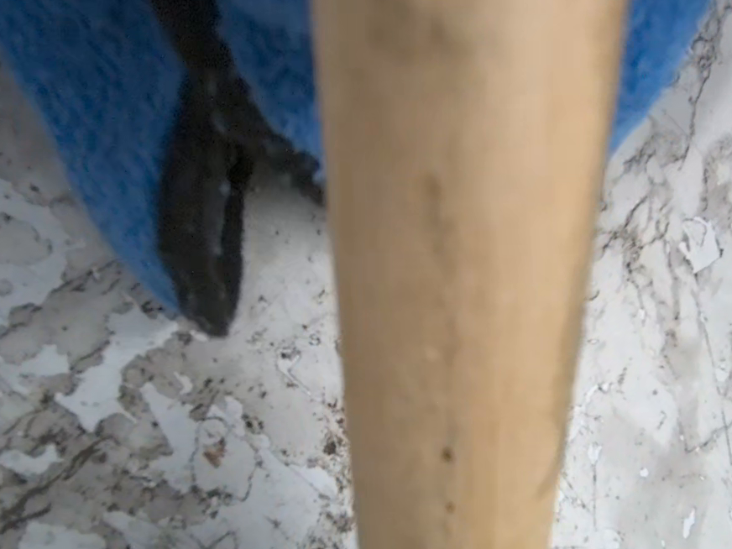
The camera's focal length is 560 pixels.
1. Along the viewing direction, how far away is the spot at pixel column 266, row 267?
Looks like 5.6 in.
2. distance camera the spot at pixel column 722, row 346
Approximately 7.7 in.
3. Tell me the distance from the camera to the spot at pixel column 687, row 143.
That's 8.9 in.
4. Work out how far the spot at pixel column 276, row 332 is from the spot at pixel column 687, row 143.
I'd say 7.4 in.
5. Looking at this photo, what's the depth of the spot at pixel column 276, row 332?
Close to 5.4 in.
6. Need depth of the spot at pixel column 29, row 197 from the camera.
Estimated at 5.1 in.
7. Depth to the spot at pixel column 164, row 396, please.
Depth: 4.9 in.
